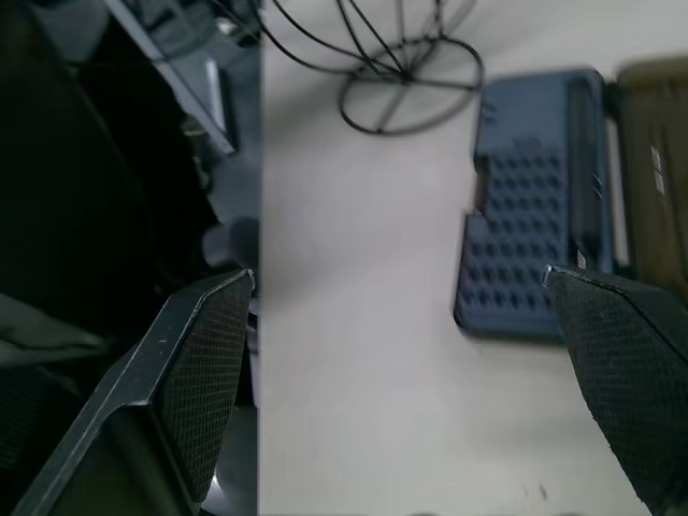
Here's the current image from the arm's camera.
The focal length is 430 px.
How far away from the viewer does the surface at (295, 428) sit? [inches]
~9.9 in.

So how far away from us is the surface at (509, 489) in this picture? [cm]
~19.9 cm.

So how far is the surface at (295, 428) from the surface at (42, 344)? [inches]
~9.2 in.

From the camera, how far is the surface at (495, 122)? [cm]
~30.4 cm.

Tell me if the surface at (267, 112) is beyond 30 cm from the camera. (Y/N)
Y.

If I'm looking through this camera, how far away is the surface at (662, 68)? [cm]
~27.5 cm.

